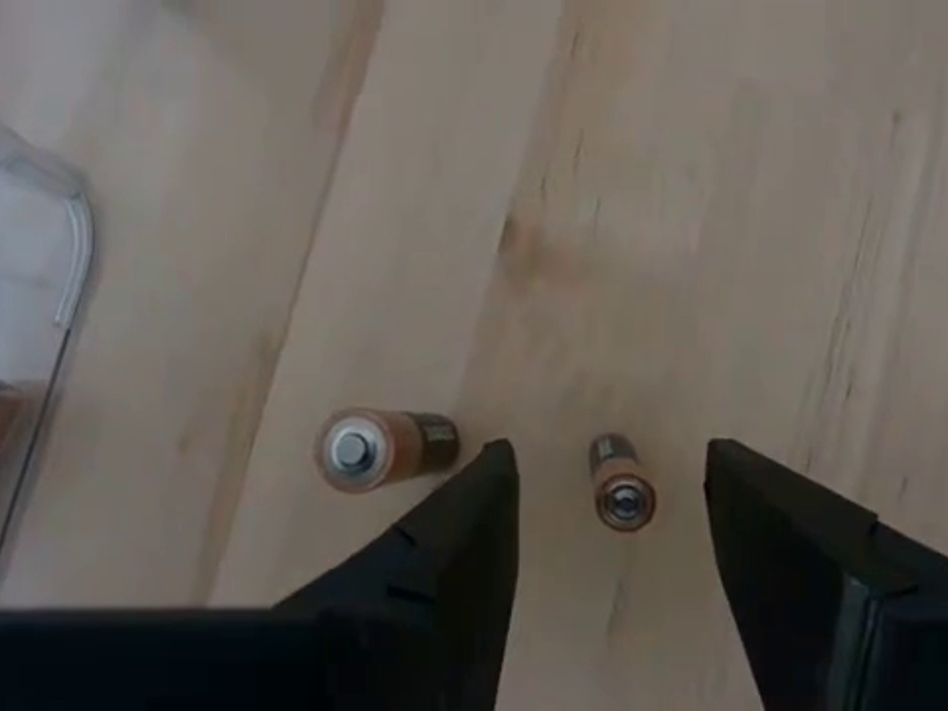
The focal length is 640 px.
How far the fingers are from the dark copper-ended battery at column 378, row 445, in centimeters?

3.8 centimeters

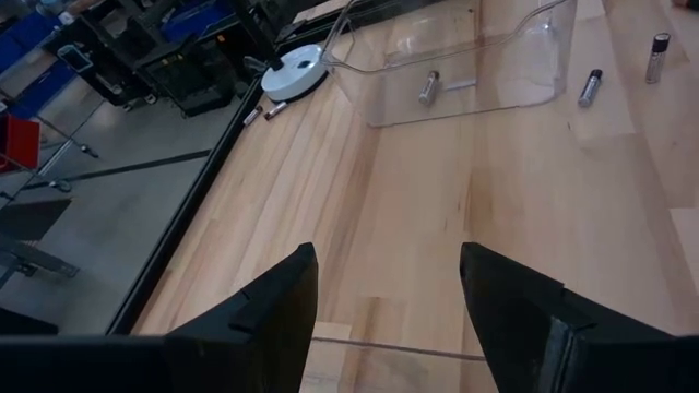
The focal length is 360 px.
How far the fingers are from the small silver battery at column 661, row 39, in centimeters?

34.1 centimeters

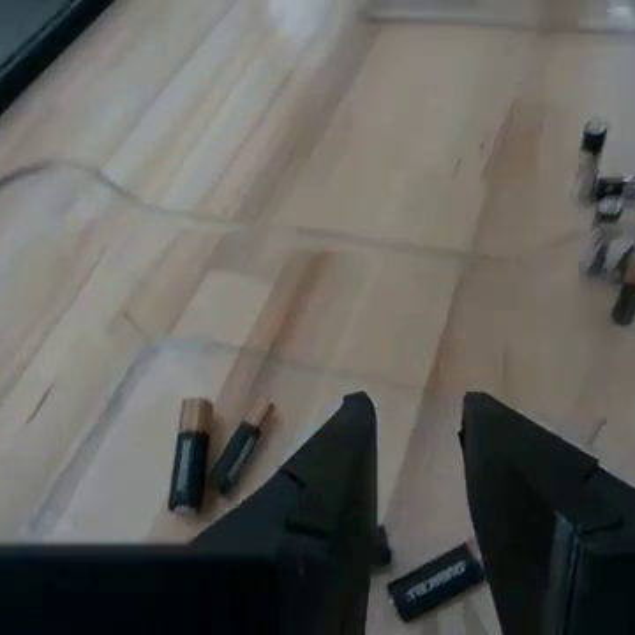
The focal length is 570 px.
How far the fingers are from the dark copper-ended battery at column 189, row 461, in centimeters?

15.5 centimeters

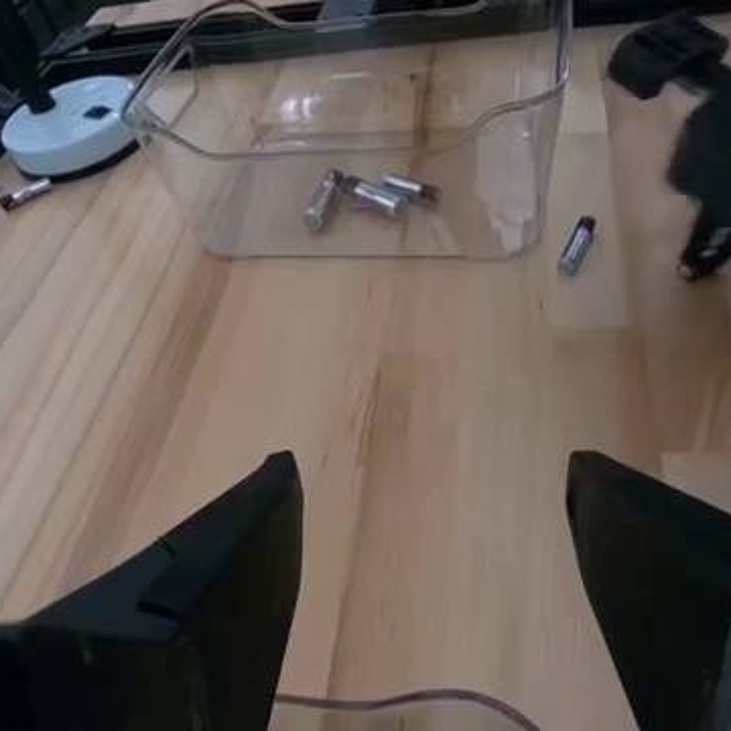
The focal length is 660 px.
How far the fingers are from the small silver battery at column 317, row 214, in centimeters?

31.3 centimeters

